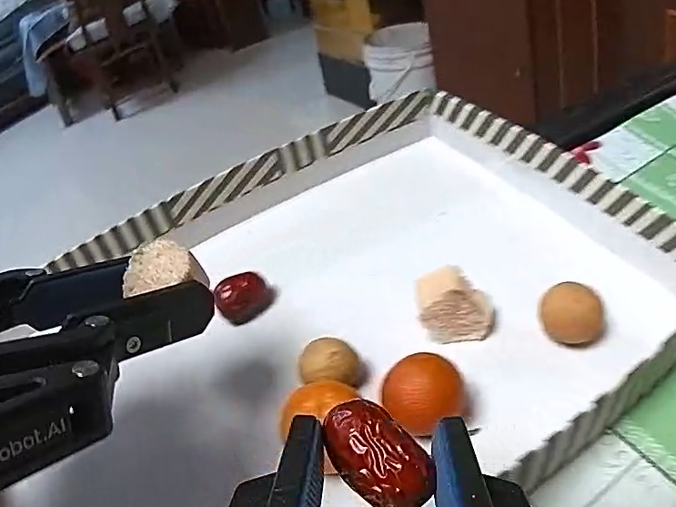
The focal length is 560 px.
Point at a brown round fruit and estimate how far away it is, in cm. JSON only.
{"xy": [571, 313], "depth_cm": 21.7}
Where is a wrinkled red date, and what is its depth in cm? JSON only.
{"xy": [379, 461], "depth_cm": 11.2}
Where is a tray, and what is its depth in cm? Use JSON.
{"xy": [399, 190], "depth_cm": 32.7}
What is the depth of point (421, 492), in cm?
10.9
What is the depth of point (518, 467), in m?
0.160
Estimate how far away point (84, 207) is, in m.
2.140
